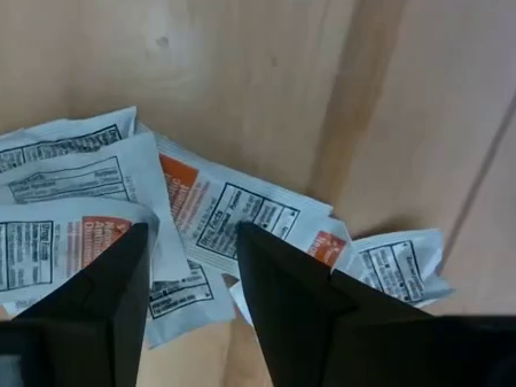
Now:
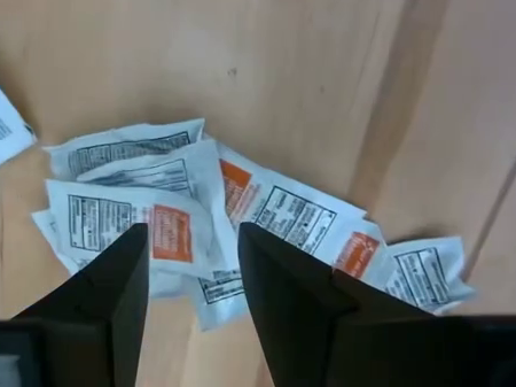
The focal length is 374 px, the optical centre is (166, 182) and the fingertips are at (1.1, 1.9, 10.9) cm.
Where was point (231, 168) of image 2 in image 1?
[173, 164]
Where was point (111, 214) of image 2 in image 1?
[27, 238]
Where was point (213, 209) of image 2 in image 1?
[156, 213]
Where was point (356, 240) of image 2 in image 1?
[320, 240]
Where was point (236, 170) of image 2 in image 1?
[180, 167]
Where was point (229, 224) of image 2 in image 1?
[175, 229]
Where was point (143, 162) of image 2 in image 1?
[67, 162]
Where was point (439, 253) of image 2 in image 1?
[415, 246]
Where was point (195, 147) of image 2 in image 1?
[129, 142]
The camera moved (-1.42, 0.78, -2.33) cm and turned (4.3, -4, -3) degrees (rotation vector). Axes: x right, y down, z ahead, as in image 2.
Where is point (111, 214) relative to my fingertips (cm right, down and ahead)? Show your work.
Same point in image 1: (27, 238)
Lens distortion: small
Without the rotation = (27, 238) rotated by (-4.3, 4, 3) degrees = (51, 259)
Disparity in x = 51 − 111 = -60 px
Pixels from centre = 51 − 166 = -115 px
Depth = (focal length × move right − pixels from centre × move ahead) ÷ disparity = (374 × (-1.42) − (-115) × (-2.33)) ÷ (-60) = (-531.08 − 267.95) ÷ (-60) = -799.03 ÷ (-60) = 13.3 cm
Right of the camera = (x − centre x) × depth ÷ focal length = (111 − 166) × 13.3 ÷ 374 = -2.0 cm
Down from the camera = (y − centre y) × depth ÷ focal length = (214 − 182) × 13.3 ÷ 374 = 1.1 cm
Offset = (right, down, depth) − fingertips = (-2.0, 1.1, 13.3) − (1.1, 1.9, 10.9) = (-3.1, -0.8, 2.4) cm
Would the fingertips close on that exact spot? no
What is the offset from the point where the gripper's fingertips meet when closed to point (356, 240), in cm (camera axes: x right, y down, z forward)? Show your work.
Same point in image 1: (320, 240)
Lens distortion: small
Without the rotation = (320, 240) rotated by (-4.3, 4, 3) degrees = (350, 281)
Disparity in y = 281 − 240 = 41 px
Pixels from centre = 281 − 182 = 99 px
Depth = (focal length × move down − pixels from centre × move ahead) ÷ disparity = (374 × 0.78 − 99 × (-2.33)) ÷ 41 = (291.72 − (-230.67)) ÷ 41 = 522.39 ÷ 41 = 12.7 cm
Right of the camera = (x − centre x) × depth ÷ focal length = (356 − 166) × 12.7 ÷ 374 = 6.5 cm
Down from the camera = (y − centre y) × depth ÷ focal length = (240 − 182) × 12.7 ÷ 374 = 2.0 cm
Offset = (right, down, depth) − fingertips = (6.5, 2.0, 12.7) − (1.1, 1.9, 10.9) = (5.4, 0.1, 1.8) cm
Would the fingertips close on that exact spot? no
